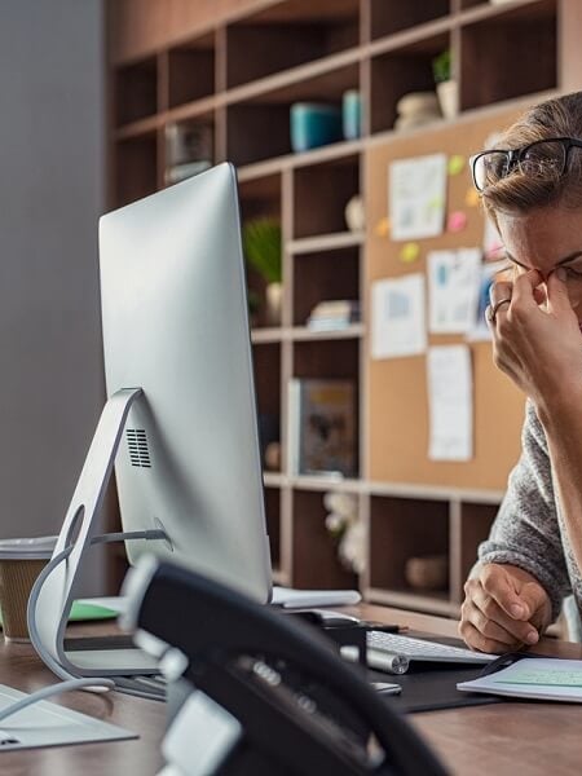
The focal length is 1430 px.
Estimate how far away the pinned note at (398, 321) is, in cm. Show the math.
Endpoints: (399, 277), (399, 357)
Physical size: about 21.5 cm
Apparent size = 357 - 277 = 80 px
Distance = focal length * physical size / apparent size = 1430 * 21.5 / 80 = 384.3 cm
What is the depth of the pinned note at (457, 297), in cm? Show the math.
Endpoints: (453, 249), (457, 335)
Physical size: about 21.5 cm
Apparent size = sqrt((457 - 453)^2 + (335 - 249)^2) = 86 px
Distance = focal length * physical size / apparent size = 1430 * 21.5 / 86 = 357.5 cm
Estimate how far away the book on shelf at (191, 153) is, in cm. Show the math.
Endpoints: (185, 121), (185, 179)
Physical size: about 19.5 cm
Apparent size = 179 - 121 = 58 px
Distance = focal length * physical size / apparent size = 1430 * 19.5 / 58 = 480.8 cm
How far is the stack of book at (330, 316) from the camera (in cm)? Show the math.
Endpoints: (308, 318), (359, 314)
Physical size: about 15.1 cm
Apparent size = sqrt((359 - 308)^2 + (318 - 314)^2) = 51 px
Distance = focal length * physical size / apparent size = 1430 * 15.1 / 51 = 423.4 cm
